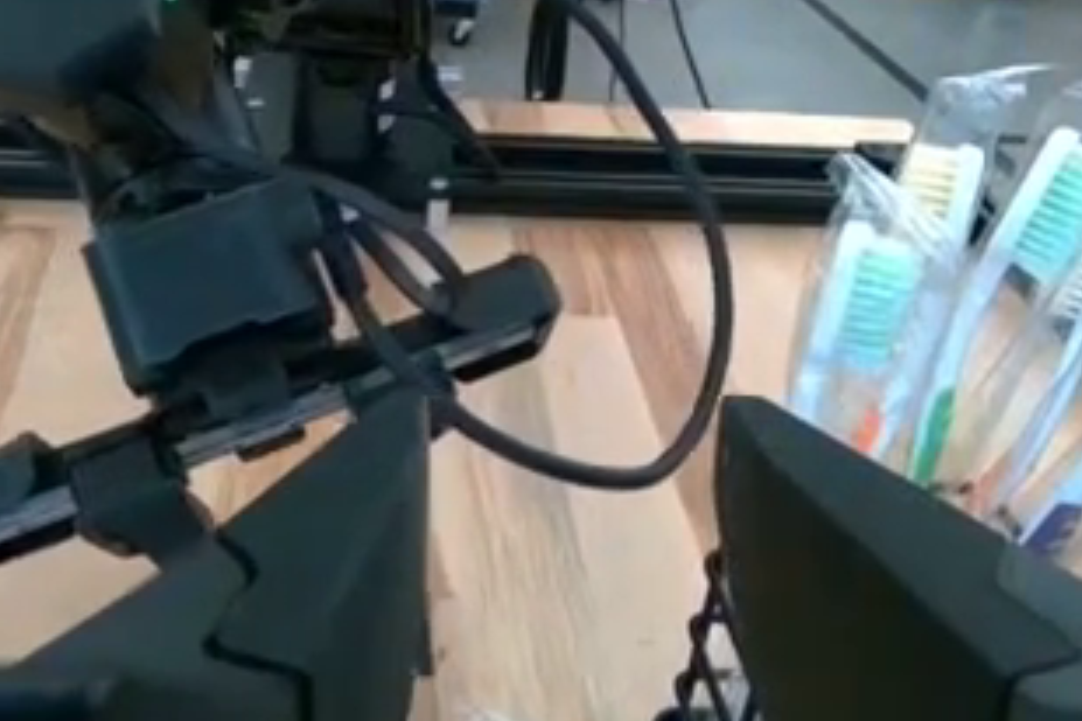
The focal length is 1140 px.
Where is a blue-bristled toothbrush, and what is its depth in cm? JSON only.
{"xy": [873, 274], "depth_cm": 20.8}
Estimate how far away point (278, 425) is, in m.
0.312
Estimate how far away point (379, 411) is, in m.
0.102
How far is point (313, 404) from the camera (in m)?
0.313
